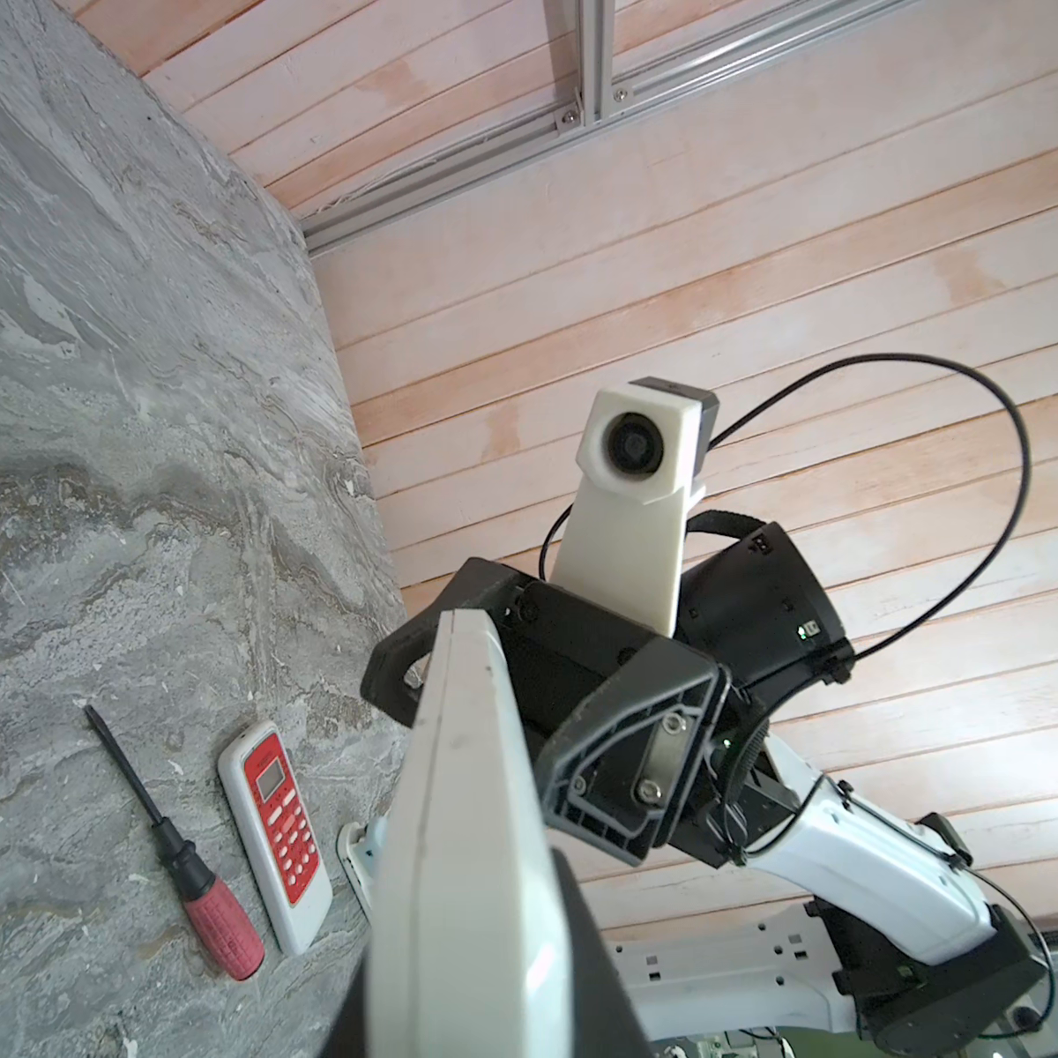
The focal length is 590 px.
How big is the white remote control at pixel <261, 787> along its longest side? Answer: I'd say 5.4 inches.
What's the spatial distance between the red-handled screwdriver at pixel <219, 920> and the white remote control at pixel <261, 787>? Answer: Estimated: 2.9 inches.
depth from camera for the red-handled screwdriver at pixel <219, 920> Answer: Somewhere near 12.3 inches.
